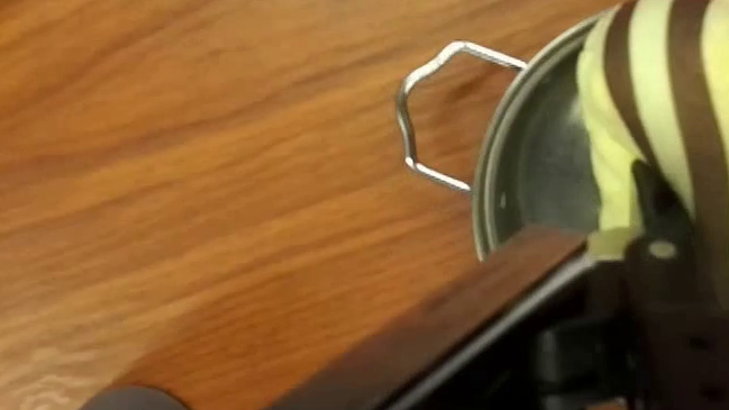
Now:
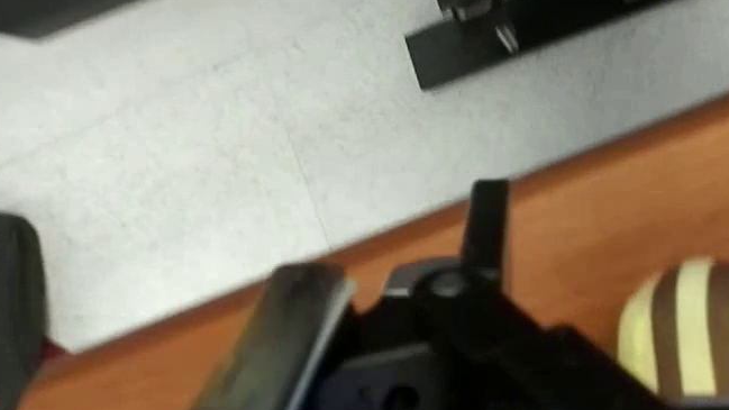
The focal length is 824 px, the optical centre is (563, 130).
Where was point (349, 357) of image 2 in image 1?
on the gripper
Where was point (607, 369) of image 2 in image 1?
on the gripper
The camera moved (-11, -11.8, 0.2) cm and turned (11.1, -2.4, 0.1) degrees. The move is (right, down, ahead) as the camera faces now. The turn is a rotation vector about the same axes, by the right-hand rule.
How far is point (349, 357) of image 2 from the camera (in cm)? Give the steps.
Match in image 1: it moves with the camera, so can't triangulate
Depth by eye ≈ 10.9 cm
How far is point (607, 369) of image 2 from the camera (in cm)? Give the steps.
Match in image 1: it moves with the camera, so can't triangulate
Depth by eye ≈ 9.3 cm
